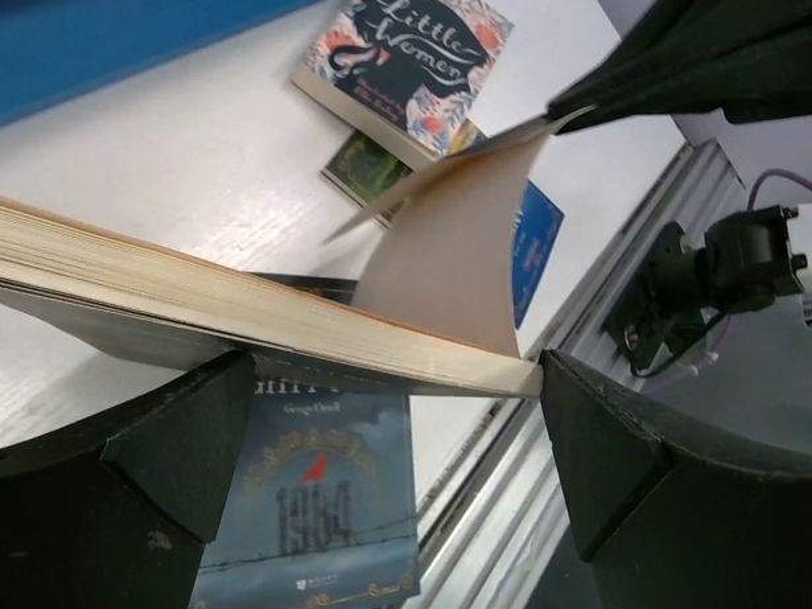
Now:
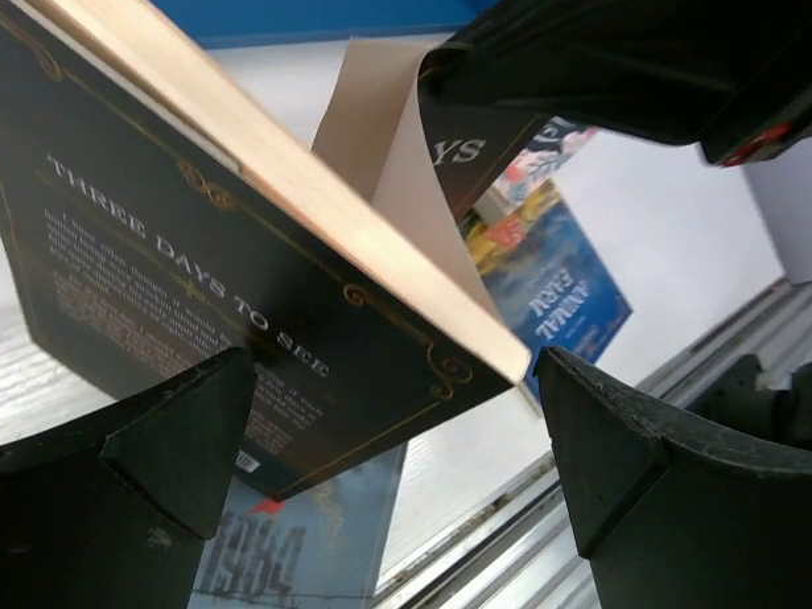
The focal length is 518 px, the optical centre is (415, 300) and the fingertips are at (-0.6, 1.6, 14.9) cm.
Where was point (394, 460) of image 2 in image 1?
[401, 403]
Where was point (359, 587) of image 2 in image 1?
[403, 511]
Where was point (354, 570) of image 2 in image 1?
[395, 500]
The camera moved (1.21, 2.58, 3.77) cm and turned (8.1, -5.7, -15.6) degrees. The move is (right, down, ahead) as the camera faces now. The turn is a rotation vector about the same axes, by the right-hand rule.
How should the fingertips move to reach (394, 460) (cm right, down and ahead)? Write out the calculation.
In image 1: (401, 403)
Lens distortion: small
With the camera's turn undone = (401, 403) rotated by (-8.1, 5.7, 15.6) degrees = (414, 480)
Shift in x = 414 - 394 = 20 px
Pixels from centre = 414 - 415 = -1 px
Depth = (focal length × move right - pixels from centre × move ahead) / shift = (518 × 1.21 - (-1) × 3.77) / 20 = (626.78 - (-3.77)) / 20 = 630.55 / 20 = 31.5 cm
Right of the camera = (x - centre x) × depth / focal length = (394 - 415) × 31.5 / 518 = -1.3 cm
Down from the camera = (y - centre y) × depth / focal length = (460 - 300) × 31.5 / 518 = 9.7 cm
Offset = (right, down, depth) - fingertips = (-1.3, 9.7, 31.5) - (-0.6, 1.6, 14.9) = (-0.7, 8.1, 16.6) cm
Between the fingers? no
